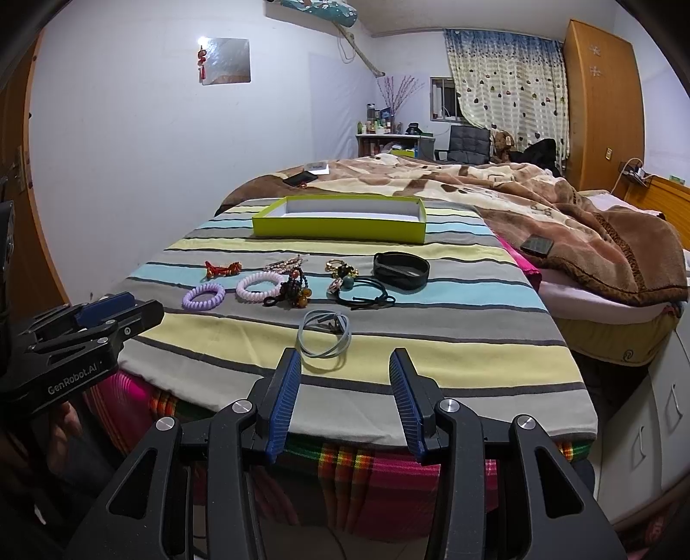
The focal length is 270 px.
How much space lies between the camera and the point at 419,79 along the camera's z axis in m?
2.15

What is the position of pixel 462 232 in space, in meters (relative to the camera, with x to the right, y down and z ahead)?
(0.195, -0.093, 0.400)

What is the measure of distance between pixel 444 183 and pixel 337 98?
1.89 m

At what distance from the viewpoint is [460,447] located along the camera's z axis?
0.188 feet

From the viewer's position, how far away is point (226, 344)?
207 mm

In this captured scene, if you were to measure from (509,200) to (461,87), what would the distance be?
2.05m

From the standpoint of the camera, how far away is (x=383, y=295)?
260 mm

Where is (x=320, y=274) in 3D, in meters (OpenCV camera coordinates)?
(-0.027, -0.017, 0.309)

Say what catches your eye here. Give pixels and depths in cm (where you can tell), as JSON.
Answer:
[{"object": "dark beaded charm", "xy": [292, 292], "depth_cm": 25.1}, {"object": "black band bracelet", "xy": [400, 269]}]

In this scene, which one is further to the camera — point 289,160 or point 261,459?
point 289,160

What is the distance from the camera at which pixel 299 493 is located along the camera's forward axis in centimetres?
13.2

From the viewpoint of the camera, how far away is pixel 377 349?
0.20 meters

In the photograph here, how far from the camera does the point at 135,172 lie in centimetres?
106.1

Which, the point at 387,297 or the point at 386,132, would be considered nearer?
the point at 387,297

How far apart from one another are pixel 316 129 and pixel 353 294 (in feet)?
7.60

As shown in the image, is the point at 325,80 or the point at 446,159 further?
the point at 446,159

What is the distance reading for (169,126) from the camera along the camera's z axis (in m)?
1.11

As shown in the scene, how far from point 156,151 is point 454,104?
274.1cm
